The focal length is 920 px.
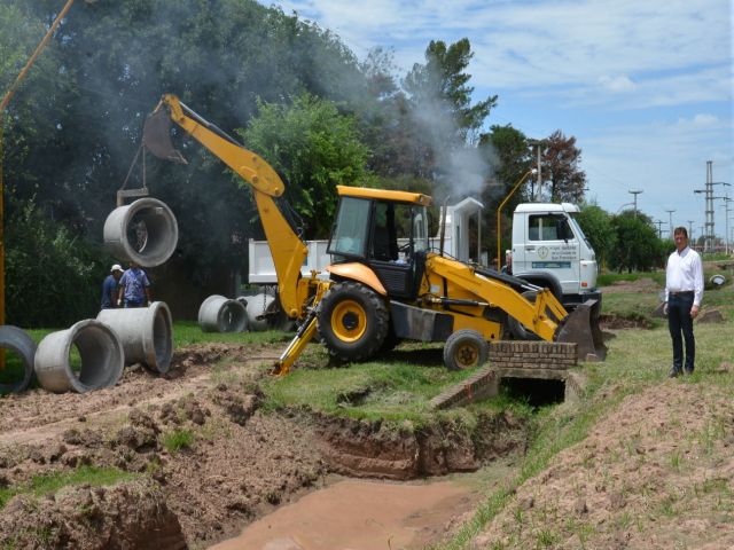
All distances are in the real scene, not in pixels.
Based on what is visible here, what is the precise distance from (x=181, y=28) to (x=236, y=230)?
282 inches

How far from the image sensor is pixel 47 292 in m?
24.5

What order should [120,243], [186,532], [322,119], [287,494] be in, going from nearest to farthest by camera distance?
[186,532] → [287,494] → [120,243] → [322,119]

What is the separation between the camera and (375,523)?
943 centimetres

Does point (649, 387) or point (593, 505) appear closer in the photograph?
point (593, 505)

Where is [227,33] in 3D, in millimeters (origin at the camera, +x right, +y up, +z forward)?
(-4101, 7104, 27219)

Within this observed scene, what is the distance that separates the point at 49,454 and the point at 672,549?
214 inches

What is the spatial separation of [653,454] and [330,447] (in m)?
4.85

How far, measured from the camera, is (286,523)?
9219mm

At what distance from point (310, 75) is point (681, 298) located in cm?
2244

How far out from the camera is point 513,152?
44.7 meters

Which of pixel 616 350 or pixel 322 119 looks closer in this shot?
pixel 616 350

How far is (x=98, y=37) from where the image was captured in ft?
87.1

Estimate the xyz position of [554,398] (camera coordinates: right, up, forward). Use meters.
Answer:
(2.81, -1.85, 13.84)

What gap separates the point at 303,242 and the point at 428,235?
88.3 inches

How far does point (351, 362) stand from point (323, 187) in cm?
1425

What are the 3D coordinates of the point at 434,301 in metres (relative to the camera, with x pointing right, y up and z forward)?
(1.06, -0.43, 14.67)

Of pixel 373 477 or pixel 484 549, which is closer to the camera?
pixel 484 549

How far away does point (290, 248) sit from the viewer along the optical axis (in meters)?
16.0

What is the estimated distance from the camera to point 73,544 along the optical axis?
7.00m

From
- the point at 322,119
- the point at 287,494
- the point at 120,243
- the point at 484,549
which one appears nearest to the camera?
the point at 484,549

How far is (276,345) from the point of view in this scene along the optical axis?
58.0ft

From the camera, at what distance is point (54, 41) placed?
1029 inches
